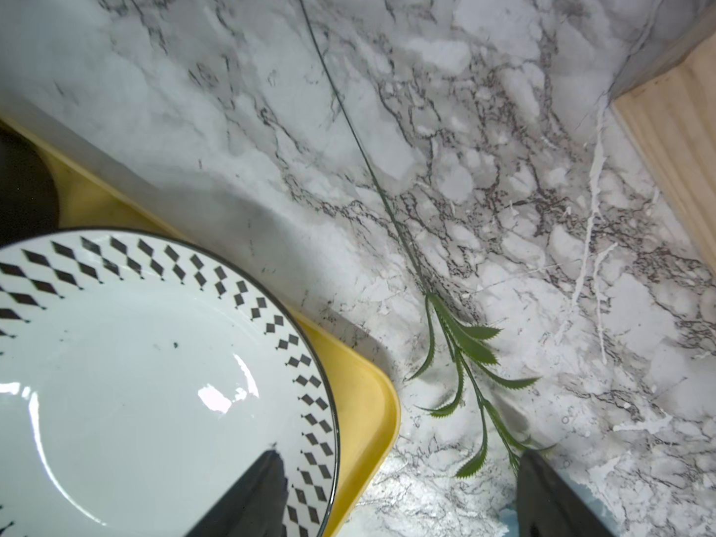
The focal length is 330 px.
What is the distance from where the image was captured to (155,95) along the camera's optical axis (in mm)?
195

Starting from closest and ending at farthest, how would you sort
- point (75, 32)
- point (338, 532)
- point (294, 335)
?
point (294, 335), point (75, 32), point (338, 532)

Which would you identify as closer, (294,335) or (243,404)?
(294,335)

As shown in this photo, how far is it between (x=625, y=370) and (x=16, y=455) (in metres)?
0.371

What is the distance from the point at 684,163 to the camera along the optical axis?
0.180m

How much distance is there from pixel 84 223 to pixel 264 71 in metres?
0.125

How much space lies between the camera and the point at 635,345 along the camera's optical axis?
0.210 metres

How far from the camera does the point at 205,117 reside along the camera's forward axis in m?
0.197

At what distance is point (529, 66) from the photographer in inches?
7.81

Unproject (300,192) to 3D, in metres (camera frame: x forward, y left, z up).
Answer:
(0.201, 0.033, 0.042)

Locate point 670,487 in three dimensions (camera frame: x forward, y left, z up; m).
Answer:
(0.217, -0.233, -0.153)

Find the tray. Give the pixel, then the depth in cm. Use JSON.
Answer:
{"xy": [366, 397], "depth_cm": 20.3}

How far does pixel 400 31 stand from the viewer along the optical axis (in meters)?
0.196

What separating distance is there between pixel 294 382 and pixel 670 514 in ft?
0.963

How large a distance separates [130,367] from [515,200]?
243mm

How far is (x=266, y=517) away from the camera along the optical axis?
0.275ft

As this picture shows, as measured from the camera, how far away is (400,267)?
0.204 metres

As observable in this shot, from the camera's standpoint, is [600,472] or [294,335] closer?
[294,335]
